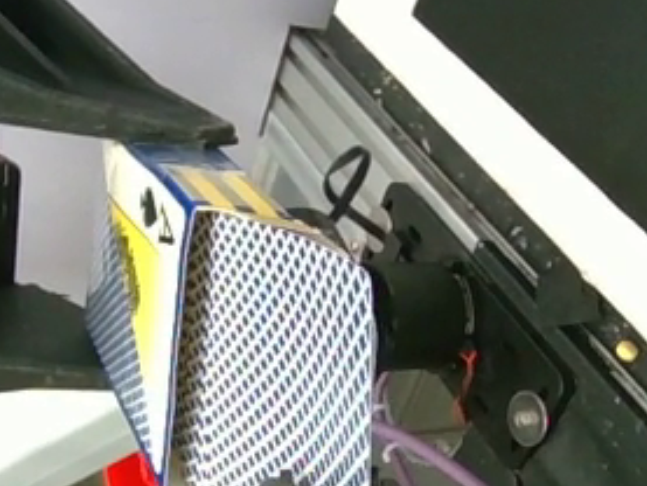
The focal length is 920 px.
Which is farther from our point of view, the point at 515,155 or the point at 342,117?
the point at 342,117

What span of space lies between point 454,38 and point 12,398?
322 mm

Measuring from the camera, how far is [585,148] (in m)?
0.463

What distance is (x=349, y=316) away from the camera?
134 mm

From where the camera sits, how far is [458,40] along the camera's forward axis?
555mm

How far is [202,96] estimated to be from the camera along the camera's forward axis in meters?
0.741

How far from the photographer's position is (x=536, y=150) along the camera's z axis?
0.495 metres

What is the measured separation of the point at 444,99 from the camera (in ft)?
1.856

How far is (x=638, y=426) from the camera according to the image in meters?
0.425

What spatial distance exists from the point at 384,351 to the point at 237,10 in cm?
32.5

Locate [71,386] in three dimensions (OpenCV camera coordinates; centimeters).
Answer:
(-6.8, 3.9, 24.9)

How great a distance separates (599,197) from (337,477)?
34.9cm

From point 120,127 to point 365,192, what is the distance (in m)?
0.419

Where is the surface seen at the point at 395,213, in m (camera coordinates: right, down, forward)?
(0.047, -0.018, 0.599)

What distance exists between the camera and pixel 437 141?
57.2 cm

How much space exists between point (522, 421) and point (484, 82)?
19.3cm

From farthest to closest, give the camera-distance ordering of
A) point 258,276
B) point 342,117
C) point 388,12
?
1. point 342,117
2. point 388,12
3. point 258,276

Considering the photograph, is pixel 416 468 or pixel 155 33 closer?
pixel 416 468

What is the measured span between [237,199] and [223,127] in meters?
0.050

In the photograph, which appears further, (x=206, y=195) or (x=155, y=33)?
(x=155, y=33)

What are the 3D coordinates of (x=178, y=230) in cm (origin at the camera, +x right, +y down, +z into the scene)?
(-2.8, -0.2, 18.3)

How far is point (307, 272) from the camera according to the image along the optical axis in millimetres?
146

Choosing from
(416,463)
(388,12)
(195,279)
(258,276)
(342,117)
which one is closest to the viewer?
(258,276)
